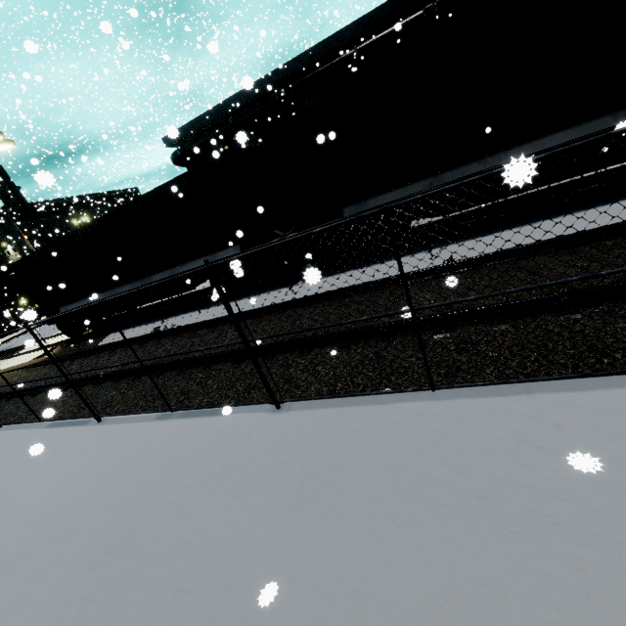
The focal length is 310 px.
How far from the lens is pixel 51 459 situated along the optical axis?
17.9 ft

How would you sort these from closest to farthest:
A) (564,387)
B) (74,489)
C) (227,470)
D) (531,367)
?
1. (564,387)
2. (531,367)
3. (227,470)
4. (74,489)

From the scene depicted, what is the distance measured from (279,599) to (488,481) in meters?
2.02

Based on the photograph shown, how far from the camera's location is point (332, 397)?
3.99m

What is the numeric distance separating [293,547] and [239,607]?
0.60 metres

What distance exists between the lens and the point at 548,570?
2.15 m

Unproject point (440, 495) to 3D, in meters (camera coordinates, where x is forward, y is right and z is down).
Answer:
(2.83, 1.16, 1.65)

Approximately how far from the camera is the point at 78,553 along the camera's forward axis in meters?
3.52

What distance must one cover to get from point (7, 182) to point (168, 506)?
2013 centimetres

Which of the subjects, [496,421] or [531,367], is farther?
[531,367]

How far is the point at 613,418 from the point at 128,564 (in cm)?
492

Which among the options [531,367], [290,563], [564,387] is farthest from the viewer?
[531,367]

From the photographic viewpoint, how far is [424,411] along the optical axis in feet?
11.2

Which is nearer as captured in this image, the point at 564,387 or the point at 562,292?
the point at 564,387

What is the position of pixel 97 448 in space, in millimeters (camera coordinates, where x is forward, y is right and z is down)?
(5207, -3588, 2254)

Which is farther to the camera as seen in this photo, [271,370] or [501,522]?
[271,370]

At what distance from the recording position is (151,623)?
9.06ft

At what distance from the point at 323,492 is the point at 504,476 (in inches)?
67.9

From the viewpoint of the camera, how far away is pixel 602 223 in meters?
5.87

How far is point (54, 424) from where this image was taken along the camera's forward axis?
686 centimetres

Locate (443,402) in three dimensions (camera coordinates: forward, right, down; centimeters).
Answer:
(342, 143, 98)

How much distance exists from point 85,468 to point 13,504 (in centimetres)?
105

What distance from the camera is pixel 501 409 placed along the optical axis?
3.11 m
